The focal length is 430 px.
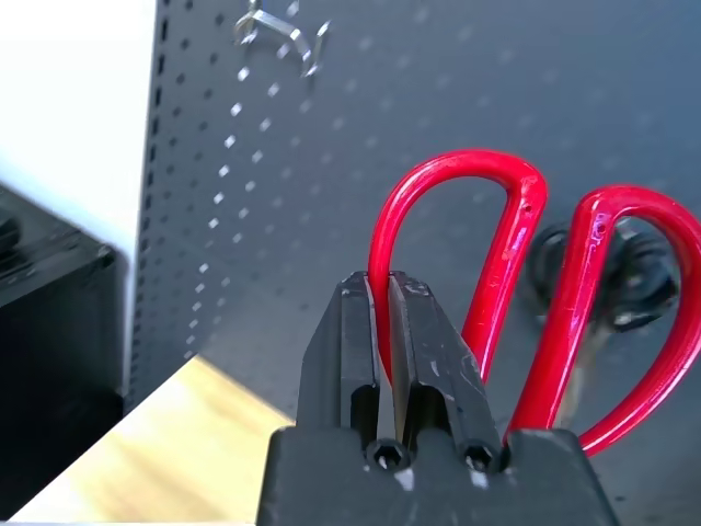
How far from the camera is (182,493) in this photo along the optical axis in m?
0.335

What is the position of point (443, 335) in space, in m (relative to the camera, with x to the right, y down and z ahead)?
(0.020, 0.015, 0.091)

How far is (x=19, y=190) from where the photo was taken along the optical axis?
2.258 ft

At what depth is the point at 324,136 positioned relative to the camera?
0.897 ft

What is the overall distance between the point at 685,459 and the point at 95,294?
2.365 feet

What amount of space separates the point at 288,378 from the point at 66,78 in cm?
46.8

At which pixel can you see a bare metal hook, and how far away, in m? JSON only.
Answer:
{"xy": [277, 24], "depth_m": 0.254}

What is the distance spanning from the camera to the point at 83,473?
324mm

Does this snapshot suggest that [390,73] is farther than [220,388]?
No

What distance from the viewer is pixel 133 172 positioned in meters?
0.560

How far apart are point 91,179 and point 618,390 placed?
2.177 ft

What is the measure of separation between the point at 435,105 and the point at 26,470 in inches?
34.92

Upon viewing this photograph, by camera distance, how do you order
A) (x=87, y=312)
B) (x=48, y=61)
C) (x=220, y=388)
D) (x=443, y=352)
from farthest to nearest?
(x=87, y=312) > (x=48, y=61) > (x=220, y=388) > (x=443, y=352)

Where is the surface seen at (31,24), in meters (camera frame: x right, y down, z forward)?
(-0.370, -0.279, 0.505)

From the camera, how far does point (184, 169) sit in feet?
1.095

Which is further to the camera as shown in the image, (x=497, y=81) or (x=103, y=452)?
(x=103, y=452)

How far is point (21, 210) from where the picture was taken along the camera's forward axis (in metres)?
0.651

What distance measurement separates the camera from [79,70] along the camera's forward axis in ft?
1.692
